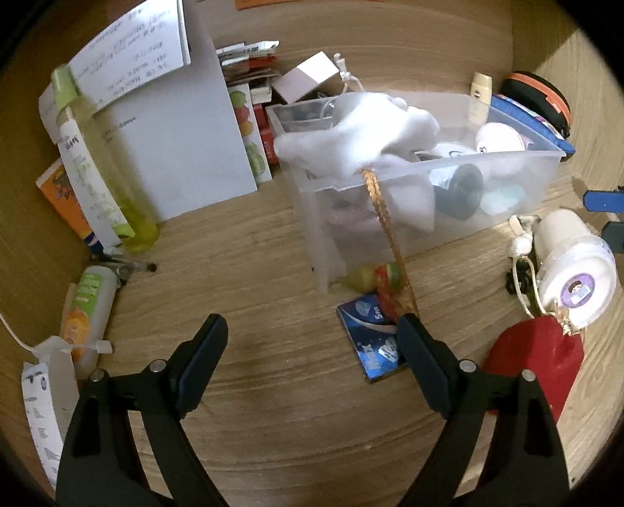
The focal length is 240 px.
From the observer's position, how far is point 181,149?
0.187 meters

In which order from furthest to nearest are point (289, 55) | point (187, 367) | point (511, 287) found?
1. point (289, 55)
2. point (511, 287)
3. point (187, 367)

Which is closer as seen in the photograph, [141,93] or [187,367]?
[187,367]

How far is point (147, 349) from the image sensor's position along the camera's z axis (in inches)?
5.22

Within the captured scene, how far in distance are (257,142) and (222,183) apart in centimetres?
5.4

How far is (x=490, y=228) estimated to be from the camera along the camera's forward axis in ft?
0.531

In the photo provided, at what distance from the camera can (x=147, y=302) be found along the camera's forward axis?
16.1 centimetres

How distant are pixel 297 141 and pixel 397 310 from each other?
0.100 metres

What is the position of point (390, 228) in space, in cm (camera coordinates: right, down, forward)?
(3.4, -1.0, 9.9)

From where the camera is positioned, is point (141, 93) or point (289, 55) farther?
point (289, 55)

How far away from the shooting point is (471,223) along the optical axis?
149mm

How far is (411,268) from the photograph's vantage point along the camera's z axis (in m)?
0.150

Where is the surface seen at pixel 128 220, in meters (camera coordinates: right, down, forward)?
(-0.175, -0.030, 0.179)

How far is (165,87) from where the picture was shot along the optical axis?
0.139 m

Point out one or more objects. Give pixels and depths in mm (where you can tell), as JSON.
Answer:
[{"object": "orange-labelled bottle", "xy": [84, 308]}, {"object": "braided cord", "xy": [384, 218]}, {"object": "clear plastic bin", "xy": [519, 183]}, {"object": "white cloth", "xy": [363, 137], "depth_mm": 88}, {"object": "tall yellow bottle", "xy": [97, 176]}, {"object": "small yellow-green trinket", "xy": [367, 275], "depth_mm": 136}]

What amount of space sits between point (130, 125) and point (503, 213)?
1.123 feet

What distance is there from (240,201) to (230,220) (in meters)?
0.028

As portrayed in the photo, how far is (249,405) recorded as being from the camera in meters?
0.106
